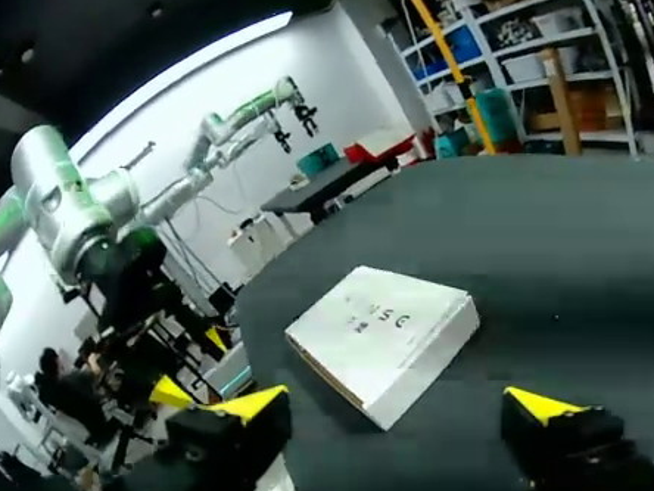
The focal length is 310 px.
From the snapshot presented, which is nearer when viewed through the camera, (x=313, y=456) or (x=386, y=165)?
(x=313, y=456)

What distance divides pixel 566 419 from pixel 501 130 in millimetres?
2937

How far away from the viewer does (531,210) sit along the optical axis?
390 mm

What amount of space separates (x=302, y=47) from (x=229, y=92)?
1.011 m

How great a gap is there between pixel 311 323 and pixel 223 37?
3210 millimetres

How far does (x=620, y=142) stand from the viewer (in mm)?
1512

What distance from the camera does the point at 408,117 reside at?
346.6 cm

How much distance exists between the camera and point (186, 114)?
2.840 metres

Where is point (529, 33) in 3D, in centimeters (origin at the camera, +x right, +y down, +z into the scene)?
(153.0, -186.4, 171.3)

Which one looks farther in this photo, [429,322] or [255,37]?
[255,37]

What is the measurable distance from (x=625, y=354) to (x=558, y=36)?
8.583 feet

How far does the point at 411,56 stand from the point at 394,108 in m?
0.709

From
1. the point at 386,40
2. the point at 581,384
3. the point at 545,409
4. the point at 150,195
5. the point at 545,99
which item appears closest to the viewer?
the point at 545,409

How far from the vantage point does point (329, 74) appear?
330.7 cm

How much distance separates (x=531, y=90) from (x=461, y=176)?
256.2 cm

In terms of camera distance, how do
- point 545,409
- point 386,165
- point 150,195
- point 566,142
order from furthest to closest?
point 150,195
point 566,142
point 386,165
point 545,409

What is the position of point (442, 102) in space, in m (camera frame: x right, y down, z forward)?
(1.236, -1.677, 3.098)

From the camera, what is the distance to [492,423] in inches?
7.13

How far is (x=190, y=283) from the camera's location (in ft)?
6.129

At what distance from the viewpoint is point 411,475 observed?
0.600 feet

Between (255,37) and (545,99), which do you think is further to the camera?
(255,37)

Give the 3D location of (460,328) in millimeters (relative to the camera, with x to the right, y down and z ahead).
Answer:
(123, 77, 261)

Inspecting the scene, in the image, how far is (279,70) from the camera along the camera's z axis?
310.6 cm
